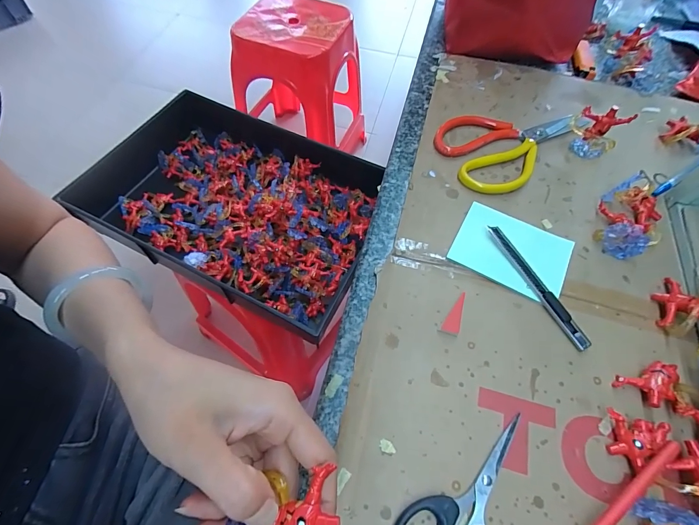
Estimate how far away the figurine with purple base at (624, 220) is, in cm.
33.1
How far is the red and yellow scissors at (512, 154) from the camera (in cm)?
38.8
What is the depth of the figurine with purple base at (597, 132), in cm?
37.8
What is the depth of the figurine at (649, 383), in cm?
26.4
